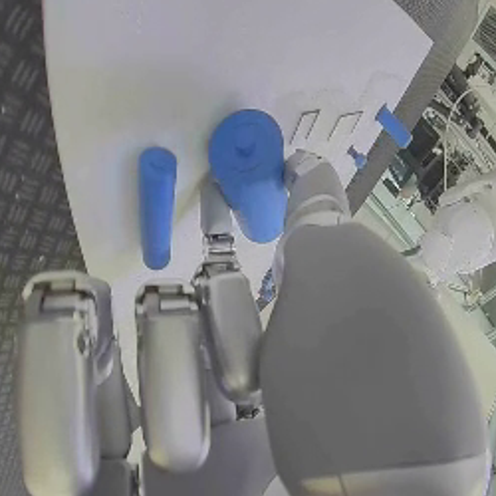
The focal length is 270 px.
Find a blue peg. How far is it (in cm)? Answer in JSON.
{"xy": [159, 203], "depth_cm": 9.3}
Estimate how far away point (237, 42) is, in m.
0.09
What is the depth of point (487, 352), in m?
1.14
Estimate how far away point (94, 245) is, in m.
0.10
